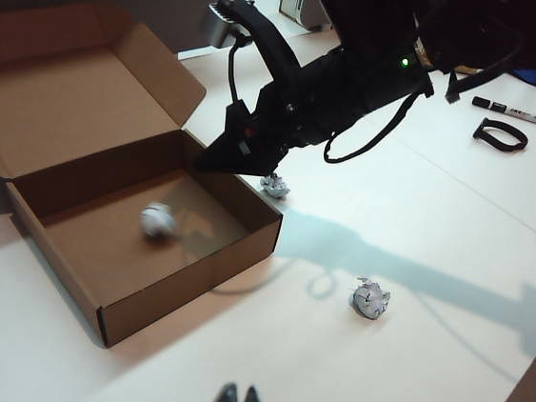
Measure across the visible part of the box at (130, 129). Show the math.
Real span ≈ 25.6 cm
Endpoints: (12, 202), (201, 86)
Span in pixels = sqrt((201 - 12)^2 + (202 - 86)^2) = 222 px
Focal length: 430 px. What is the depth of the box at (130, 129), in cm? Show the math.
Distance from the camera = focal length * real span / span in pixels = 430 * 25.6 / 222 = 49.6 cm
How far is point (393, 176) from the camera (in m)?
0.660
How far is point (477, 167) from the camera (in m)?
0.721
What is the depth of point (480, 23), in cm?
26.9
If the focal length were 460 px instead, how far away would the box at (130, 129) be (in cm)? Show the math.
Distance from the camera = focal length * real span / span in pixels = 460 * 25.6 / 222 = 53.0 cm
